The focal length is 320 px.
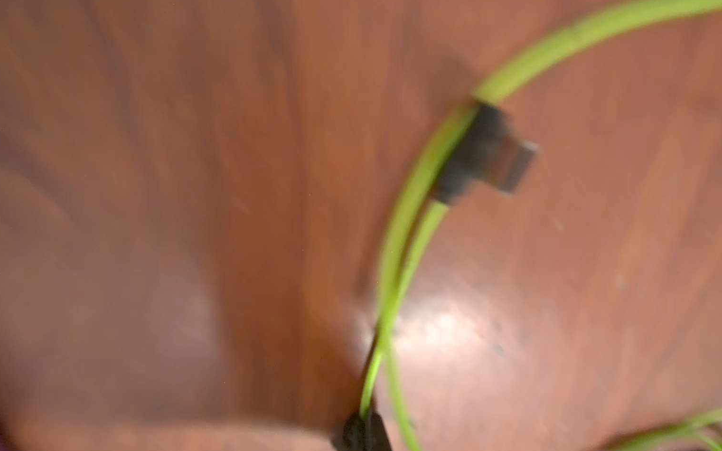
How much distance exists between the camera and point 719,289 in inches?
3.80

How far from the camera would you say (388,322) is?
8.3cm

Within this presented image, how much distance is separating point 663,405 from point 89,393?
18.3 centimetres

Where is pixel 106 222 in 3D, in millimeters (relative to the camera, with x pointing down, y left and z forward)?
(0, 52, 66)

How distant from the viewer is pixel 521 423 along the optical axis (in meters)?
0.104

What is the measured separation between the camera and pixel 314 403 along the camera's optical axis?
0.089 meters

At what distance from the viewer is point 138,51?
0.057 meters

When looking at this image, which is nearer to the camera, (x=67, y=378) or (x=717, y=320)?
(x=67, y=378)

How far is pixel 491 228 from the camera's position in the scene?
0.257 ft

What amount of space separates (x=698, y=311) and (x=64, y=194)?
0.564 feet

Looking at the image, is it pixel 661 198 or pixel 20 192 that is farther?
pixel 661 198

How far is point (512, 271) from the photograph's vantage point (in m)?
0.083

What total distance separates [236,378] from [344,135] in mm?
64

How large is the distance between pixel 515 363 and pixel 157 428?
103 millimetres

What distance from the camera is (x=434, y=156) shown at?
0.231 feet

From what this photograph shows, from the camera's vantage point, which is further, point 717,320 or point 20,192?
point 717,320

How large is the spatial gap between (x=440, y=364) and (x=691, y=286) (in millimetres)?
80

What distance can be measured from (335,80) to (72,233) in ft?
0.197

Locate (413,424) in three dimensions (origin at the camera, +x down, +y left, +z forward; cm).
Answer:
(5.9, -1.7, 9.7)

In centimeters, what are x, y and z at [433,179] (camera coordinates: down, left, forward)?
(-0.9, -1.6, 7.2)

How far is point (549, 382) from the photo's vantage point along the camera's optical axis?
3.93 inches
